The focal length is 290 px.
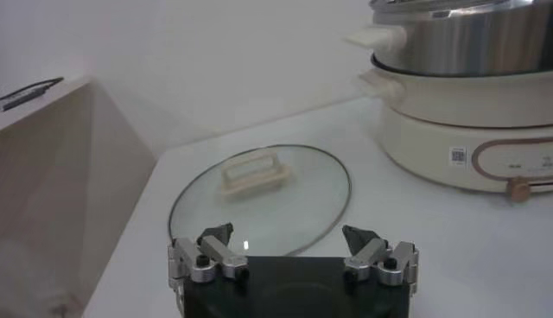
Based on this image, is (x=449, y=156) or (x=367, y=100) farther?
(x=367, y=100)

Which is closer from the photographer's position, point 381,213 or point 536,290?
point 536,290

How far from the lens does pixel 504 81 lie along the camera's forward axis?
25.3cm

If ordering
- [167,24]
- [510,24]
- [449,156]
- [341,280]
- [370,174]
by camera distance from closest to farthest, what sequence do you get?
[341,280] < [510,24] < [449,156] < [370,174] < [167,24]

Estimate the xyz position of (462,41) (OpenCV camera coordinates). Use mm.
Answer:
(169, -108, 257)

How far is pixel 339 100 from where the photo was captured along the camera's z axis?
26.35 inches

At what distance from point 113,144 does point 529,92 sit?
73.1 centimetres

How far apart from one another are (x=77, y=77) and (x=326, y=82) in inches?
20.73

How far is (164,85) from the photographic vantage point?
607mm

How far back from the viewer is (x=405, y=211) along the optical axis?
34.6 cm

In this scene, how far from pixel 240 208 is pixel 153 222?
0.474ft

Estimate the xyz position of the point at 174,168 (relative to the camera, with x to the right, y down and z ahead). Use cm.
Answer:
(-21.5, 1.6, 58.7)

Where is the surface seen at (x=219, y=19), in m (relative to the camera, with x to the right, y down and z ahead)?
(-0.116, -0.277, 0.558)

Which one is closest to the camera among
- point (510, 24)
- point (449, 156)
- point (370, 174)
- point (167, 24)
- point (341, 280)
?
point (341, 280)

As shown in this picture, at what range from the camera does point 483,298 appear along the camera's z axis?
9.75 inches

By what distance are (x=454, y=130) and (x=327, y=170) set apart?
0.619 feet

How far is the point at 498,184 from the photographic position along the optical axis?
313mm

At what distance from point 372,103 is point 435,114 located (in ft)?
1.007

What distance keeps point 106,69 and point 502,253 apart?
0.703m

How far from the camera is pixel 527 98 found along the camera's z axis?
257mm

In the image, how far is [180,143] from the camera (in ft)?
2.219

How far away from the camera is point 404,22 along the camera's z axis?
291mm
